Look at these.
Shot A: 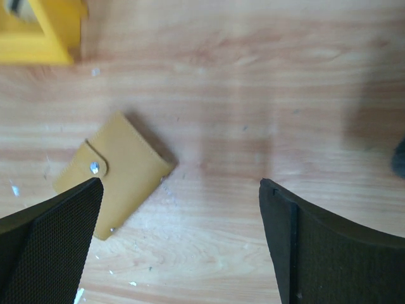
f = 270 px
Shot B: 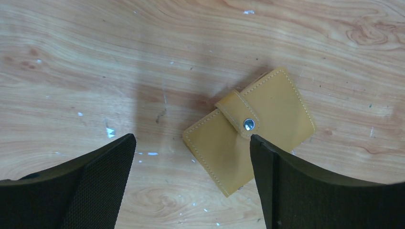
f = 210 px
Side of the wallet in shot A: left.
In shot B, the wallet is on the right.
